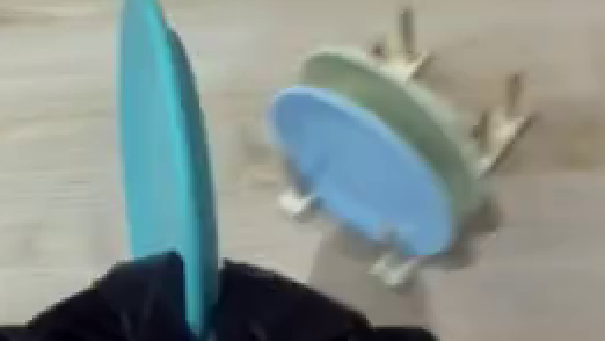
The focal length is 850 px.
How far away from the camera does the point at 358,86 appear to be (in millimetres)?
409

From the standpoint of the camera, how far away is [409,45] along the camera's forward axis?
513mm

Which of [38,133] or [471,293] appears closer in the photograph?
[471,293]

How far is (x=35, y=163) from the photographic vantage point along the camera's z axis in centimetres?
54.3

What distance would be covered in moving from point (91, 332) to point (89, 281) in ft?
1.200

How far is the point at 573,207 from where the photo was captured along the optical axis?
0.482m

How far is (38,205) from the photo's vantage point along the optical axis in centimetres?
53.1

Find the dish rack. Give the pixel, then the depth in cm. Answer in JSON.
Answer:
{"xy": [460, 158], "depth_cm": 40.1}

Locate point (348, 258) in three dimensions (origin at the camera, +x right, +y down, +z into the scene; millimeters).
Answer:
(25, 51, 489)

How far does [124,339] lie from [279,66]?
402mm

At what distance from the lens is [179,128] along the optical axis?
18.8cm

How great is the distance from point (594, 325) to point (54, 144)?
340 mm

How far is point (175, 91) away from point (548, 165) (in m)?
0.343

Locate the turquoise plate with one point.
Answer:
(163, 138)

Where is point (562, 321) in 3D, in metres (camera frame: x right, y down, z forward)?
(0.134, 0.079, 0.461)

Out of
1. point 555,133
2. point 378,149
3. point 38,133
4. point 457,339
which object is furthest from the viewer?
point 38,133

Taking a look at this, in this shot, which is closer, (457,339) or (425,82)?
(457,339)

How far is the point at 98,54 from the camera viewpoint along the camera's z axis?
22.32 inches

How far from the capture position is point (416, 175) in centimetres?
39.5
